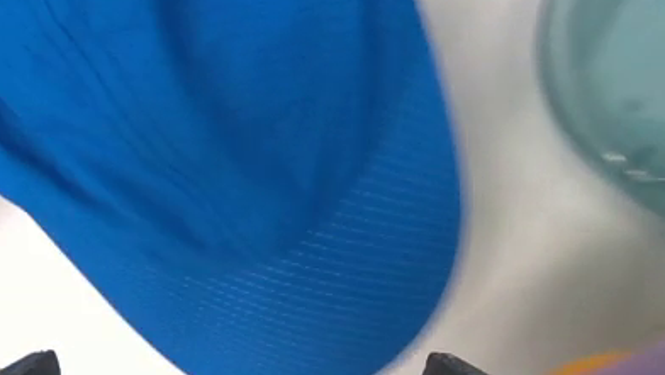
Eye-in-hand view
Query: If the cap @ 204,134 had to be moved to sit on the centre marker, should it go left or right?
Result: Right.
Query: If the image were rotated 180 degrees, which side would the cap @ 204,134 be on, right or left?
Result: Right.
